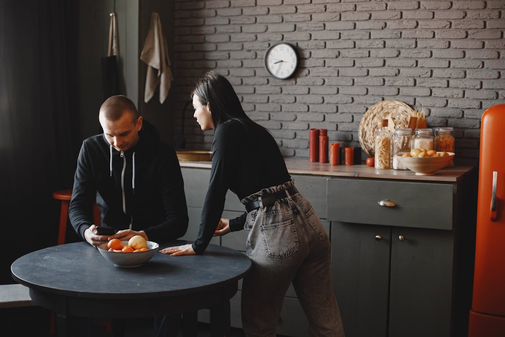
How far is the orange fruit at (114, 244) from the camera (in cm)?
201.2
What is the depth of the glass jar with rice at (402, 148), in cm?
324.4
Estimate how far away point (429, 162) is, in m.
2.951
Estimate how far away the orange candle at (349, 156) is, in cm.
353.7
